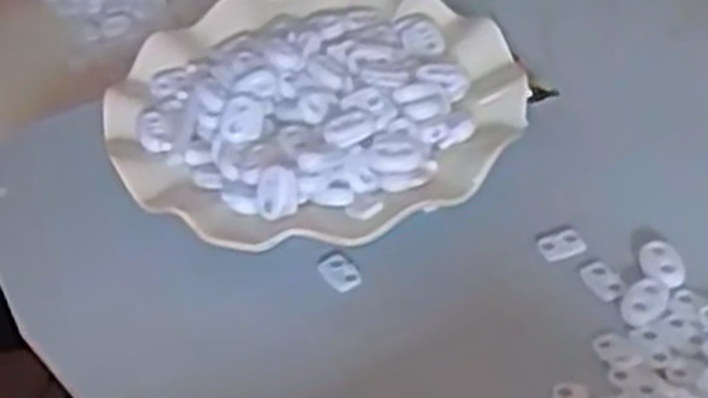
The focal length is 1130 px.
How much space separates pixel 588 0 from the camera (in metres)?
0.60

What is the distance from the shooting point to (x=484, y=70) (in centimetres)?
51.4

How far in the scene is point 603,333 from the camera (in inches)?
16.31

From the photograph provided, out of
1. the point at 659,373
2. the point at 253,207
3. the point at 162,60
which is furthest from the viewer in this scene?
the point at 162,60

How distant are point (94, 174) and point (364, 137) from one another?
124mm

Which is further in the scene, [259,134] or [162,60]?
[162,60]

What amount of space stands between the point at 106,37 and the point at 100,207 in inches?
11.42

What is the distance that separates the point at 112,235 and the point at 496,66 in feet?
0.62

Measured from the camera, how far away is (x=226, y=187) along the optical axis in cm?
46.6

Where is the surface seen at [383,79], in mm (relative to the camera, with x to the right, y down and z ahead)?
(13, -53, 496)

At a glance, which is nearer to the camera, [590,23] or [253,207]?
[253,207]

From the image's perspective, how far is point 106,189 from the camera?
1.631 ft

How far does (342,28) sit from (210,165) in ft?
0.33

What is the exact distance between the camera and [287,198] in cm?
45.2

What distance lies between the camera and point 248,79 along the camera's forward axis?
1.657ft

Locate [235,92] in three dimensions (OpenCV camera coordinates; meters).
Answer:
(-0.053, -0.047, 0.499)

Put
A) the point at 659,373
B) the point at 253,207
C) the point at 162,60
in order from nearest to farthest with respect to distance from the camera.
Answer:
the point at 659,373, the point at 253,207, the point at 162,60

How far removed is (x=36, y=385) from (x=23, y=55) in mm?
568

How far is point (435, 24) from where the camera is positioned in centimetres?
53.9

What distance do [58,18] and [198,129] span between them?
35.3 cm

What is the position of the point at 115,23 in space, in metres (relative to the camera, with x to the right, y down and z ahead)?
(-0.163, -0.120, 0.762)

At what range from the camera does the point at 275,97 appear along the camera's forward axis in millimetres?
502
